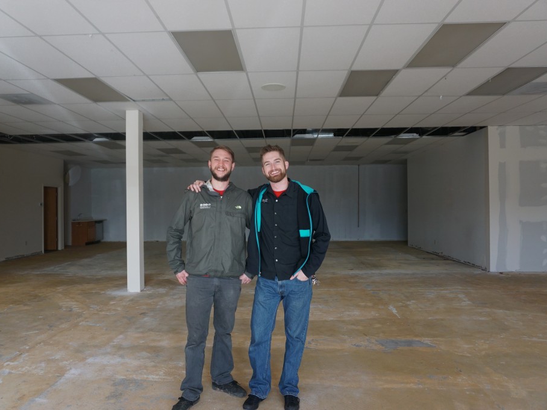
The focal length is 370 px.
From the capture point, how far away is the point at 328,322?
13.4 ft

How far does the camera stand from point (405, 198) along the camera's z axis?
1381cm

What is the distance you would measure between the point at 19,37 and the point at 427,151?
946cm

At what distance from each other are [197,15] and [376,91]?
9.33 feet

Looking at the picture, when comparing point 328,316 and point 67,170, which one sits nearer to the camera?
point 328,316

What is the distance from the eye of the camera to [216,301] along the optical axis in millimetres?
2366

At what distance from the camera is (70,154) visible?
1025 centimetres

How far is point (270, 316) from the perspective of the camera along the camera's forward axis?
2322mm

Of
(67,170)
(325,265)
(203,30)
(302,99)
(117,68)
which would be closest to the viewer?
(203,30)

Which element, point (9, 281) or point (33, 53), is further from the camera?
point (9, 281)

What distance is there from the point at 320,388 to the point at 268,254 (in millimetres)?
1059

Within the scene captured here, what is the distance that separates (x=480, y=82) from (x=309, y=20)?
2.77 metres

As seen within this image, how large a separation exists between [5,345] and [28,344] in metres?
0.20

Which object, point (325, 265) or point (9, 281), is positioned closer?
point (9, 281)

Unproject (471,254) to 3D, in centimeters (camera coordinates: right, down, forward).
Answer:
(419, 104, 782)

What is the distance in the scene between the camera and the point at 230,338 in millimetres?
2434

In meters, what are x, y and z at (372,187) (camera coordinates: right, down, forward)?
(3.72, -0.66, 13.84)

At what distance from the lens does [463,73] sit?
4390 mm

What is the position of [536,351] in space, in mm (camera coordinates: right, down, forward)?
(2289, 1276, 3238)

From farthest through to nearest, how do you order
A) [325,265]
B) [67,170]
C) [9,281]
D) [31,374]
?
[67,170]
[325,265]
[9,281]
[31,374]

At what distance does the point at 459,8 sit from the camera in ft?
9.86

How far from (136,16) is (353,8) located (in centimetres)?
179

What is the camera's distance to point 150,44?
3532 millimetres
